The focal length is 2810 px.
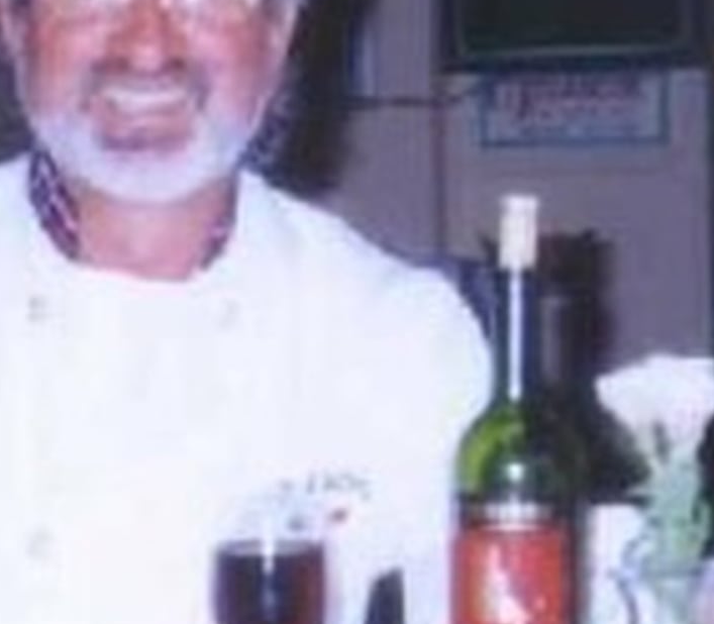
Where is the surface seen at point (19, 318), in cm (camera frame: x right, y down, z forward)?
(-30, 1, 251)

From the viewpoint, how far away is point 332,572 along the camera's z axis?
2.43m

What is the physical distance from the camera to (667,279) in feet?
23.5

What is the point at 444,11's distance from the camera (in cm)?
726

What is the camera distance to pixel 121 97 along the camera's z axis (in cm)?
248

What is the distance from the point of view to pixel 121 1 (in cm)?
250

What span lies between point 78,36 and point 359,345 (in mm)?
389

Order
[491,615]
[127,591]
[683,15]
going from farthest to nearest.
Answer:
[683,15] → [127,591] → [491,615]

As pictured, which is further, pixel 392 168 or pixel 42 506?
pixel 392 168

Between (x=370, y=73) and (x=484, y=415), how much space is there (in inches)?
216

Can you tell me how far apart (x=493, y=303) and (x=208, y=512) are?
0.50m

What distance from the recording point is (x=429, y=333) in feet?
8.67

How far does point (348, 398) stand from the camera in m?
2.60

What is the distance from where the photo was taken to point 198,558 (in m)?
2.42

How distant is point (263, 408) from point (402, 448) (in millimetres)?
148

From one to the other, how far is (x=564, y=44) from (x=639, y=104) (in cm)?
29

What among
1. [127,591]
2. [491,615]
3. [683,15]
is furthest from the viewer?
[683,15]

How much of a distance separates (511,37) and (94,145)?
469 centimetres

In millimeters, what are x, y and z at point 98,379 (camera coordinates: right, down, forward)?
(-228, 59, 2490)

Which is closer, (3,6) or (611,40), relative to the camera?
(3,6)

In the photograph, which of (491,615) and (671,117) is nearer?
(491,615)

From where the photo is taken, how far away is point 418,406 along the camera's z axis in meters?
2.61

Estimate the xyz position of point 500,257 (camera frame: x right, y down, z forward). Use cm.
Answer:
(10, -4, 195)
